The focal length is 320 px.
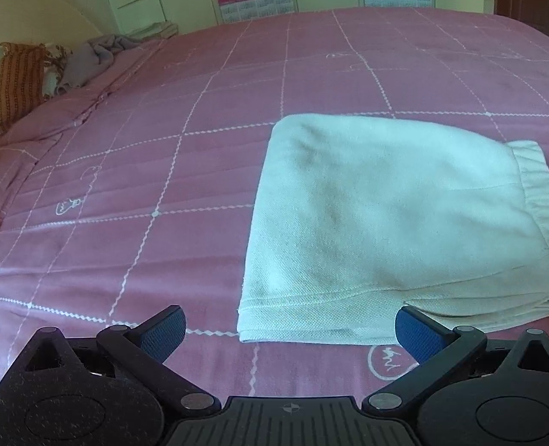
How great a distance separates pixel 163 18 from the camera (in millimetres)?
1455

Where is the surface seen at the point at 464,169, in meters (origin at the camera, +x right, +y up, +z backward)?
(0.185, 0.054, -0.272)

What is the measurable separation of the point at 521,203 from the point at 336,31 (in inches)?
29.39

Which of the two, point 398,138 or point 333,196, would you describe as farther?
point 398,138

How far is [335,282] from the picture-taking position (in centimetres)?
23.1

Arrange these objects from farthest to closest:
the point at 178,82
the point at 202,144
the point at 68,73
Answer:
1. the point at 68,73
2. the point at 178,82
3. the point at 202,144

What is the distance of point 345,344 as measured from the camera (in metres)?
0.224

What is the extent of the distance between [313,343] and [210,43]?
972mm

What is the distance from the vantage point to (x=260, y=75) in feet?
1.858

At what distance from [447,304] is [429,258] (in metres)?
0.041

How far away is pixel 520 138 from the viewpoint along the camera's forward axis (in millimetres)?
337

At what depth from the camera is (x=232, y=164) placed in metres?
0.399

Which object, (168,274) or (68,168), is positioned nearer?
(168,274)

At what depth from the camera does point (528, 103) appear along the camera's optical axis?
0.379 m

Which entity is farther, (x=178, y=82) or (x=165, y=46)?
(x=165, y=46)

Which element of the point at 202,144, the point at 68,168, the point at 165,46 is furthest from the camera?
the point at 165,46

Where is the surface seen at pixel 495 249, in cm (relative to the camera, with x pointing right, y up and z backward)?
(17.9, -2.1, -21.6)

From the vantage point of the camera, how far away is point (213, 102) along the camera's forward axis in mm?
517

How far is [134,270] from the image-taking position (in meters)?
0.318

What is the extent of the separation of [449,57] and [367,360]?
617 millimetres

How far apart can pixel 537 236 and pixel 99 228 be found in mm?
485

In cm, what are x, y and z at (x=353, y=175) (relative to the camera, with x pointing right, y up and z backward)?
(7.7, 4.7, -30.4)

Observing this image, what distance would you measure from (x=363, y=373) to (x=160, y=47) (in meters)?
1.234
